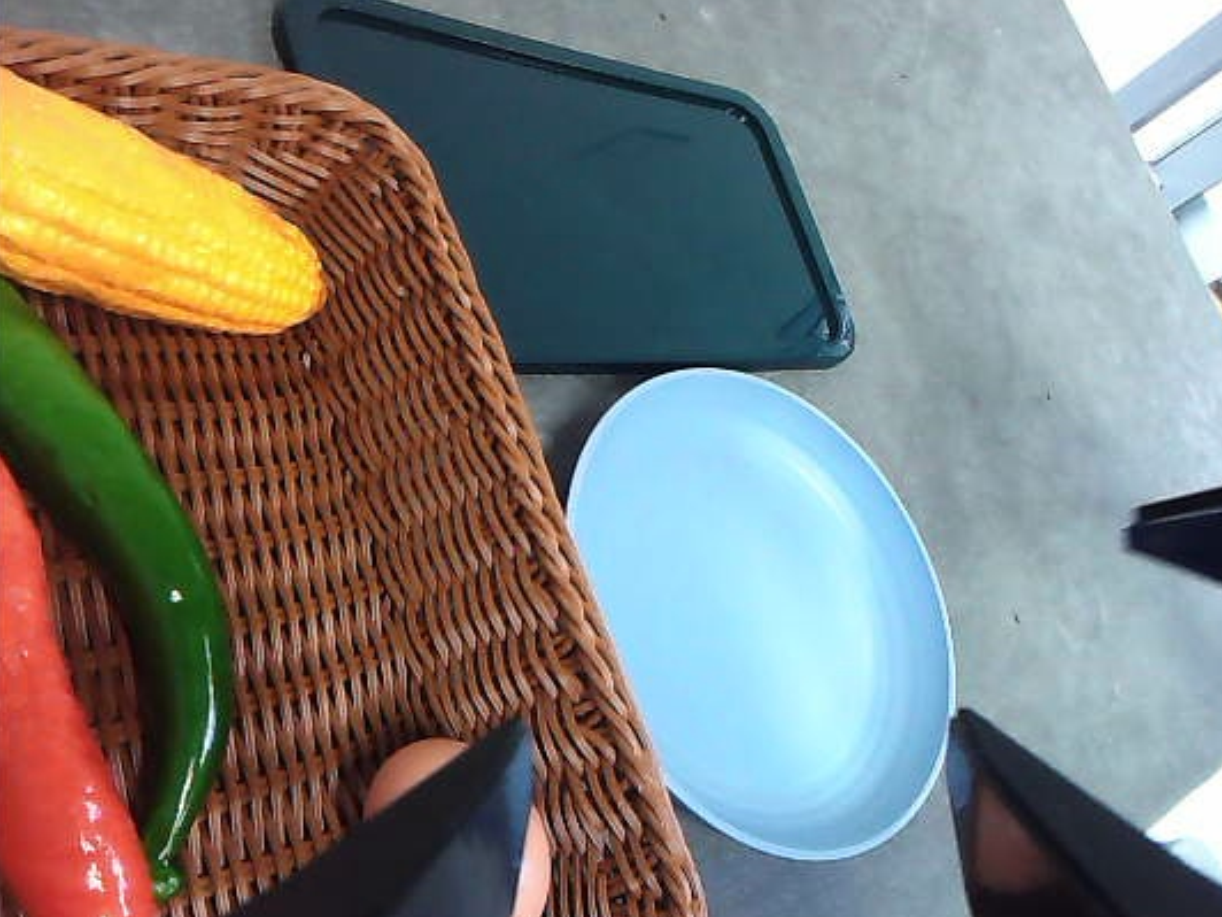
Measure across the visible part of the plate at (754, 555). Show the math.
True size ≈ 20.5 cm
Edge pixels: (685, 370), (866, 849)
Apparent size = √((866 − 685)² + (849 − 370)²) = 512 px
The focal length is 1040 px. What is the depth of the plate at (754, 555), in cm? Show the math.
Distance = focal length × true size / apparent size = 1040 × 20.5 / 512 = 41.6 cm
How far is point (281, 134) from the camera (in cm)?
31.8
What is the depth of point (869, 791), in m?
0.428
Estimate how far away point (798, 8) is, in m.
0.679
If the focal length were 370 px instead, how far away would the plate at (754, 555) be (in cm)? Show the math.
Distance = focal length × true size / apparent size = 370 × 20.5 / 512 = 14.8 cm
